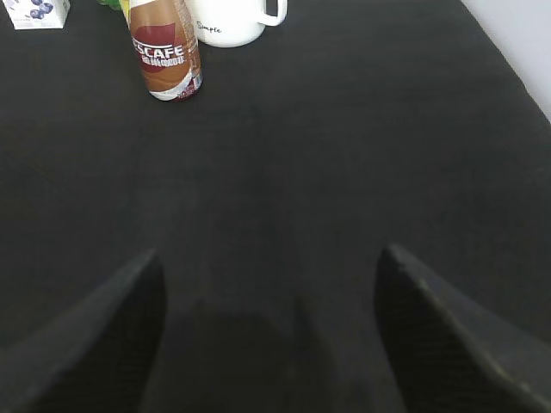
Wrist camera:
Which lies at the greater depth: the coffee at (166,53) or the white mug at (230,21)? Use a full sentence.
Out of the coffee at (166,53) and the white mug at (230,21), the one further from the camera is the white mug.

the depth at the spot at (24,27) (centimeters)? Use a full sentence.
In this image, the depth of the spot at (24,27) is roughly 46.1 cm.

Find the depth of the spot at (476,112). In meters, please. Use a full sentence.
From the viewpoint of this photo, the spot at (476,112) is 0.384 m away.

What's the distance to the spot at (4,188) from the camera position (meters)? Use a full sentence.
In camera coordinates, the spot at (4,188) has a depth of 0.335 m.

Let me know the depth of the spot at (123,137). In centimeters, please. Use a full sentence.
In camera coordinates, the spot at (123,137) has a depth of 36.6 cm.

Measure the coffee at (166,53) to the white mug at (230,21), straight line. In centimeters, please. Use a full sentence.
The direct distance between the coffee at (166,53) and the white mug at (230,21) works out to 10.9 cm.

